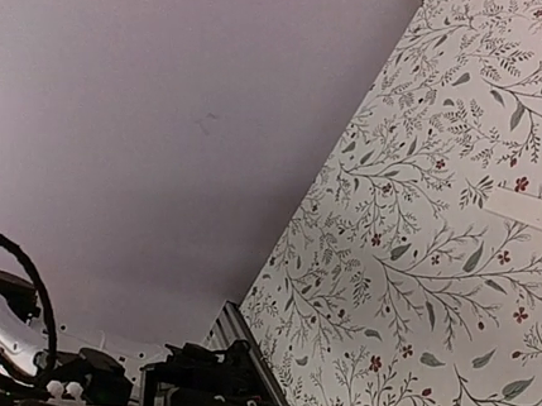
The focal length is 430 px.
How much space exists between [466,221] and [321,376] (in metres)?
0.26

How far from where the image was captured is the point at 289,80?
0.74 meters

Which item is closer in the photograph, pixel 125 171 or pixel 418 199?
pixel 418 199

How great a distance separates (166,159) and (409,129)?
0.40 meters

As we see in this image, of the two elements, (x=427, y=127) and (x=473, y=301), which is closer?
(x=473, y=301)

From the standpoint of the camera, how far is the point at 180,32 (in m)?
0.66

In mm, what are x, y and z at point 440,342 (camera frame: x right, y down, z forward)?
(165, 138, 387)

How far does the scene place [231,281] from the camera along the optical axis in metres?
0.81

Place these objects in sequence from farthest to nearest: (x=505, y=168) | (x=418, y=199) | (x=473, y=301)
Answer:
(x=418, y=199), (x=505, y=168), (x=473, y=301)

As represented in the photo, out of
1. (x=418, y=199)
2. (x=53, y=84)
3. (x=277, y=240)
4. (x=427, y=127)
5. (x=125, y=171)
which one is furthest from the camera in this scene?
(x=277, y=240)

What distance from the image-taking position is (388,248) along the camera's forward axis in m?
0.51

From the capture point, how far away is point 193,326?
806 mm

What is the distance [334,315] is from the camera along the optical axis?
1.786 feet

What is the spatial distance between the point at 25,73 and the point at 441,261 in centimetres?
65.6

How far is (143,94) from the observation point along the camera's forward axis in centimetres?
67.0

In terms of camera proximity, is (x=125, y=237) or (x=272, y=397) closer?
(x=272, y=397)

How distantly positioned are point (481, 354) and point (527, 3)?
46.2 cm

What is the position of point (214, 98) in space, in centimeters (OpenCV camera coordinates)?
(-9.7, -17.5, 70.8)

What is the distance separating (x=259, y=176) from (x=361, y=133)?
0.20 m

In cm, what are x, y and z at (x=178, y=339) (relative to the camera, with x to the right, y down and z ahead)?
(-18.4, 26.4, 80.5)

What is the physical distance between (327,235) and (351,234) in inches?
2.18

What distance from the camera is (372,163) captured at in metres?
0.62

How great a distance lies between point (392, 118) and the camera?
0.63 metres
